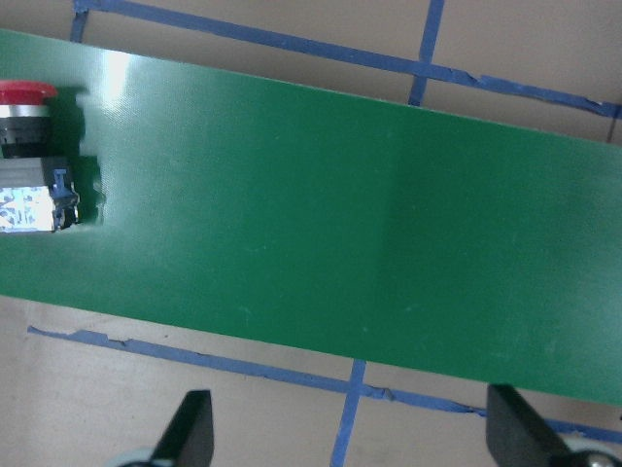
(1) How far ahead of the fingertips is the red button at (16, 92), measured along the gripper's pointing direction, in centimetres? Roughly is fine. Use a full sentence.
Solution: Ignoring sideways offset, the red button at (16, 92) is ahead of the fingertips along the approach axis by 9 centimetres.
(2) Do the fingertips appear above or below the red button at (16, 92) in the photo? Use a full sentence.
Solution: In the photo, the fingertips are below the red button at (16, 92).
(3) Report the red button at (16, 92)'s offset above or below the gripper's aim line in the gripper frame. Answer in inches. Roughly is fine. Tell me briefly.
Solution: Go 5 inches up.
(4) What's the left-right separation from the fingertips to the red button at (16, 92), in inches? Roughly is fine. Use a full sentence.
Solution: For the fingers to line up with the red button at (16, 92), the hand should shift 7 inches to the left.
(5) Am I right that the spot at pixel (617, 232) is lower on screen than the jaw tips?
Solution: No.
